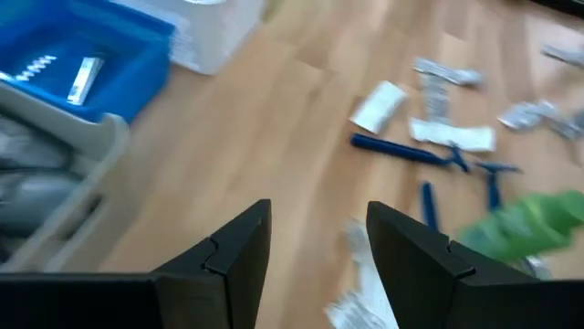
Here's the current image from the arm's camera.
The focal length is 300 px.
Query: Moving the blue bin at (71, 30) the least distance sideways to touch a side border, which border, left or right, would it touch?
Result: left
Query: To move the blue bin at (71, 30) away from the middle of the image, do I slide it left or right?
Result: left
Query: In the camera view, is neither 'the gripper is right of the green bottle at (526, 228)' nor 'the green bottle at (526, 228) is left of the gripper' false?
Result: no
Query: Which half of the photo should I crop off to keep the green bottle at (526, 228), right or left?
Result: left
